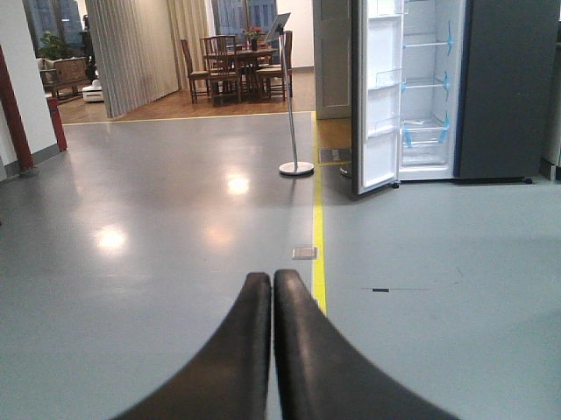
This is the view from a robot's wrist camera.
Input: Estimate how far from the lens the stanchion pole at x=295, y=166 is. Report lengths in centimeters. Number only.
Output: 326
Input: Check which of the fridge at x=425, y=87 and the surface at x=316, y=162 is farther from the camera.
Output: surface at x=316, y=162
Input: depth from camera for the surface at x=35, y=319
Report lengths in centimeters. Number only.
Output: 173
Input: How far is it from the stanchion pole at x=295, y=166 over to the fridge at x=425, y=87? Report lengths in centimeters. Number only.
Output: 105
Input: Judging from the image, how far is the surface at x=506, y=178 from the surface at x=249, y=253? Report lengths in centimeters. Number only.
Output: 174
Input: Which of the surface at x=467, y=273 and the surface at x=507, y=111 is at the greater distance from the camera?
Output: surface at x=507, y=111
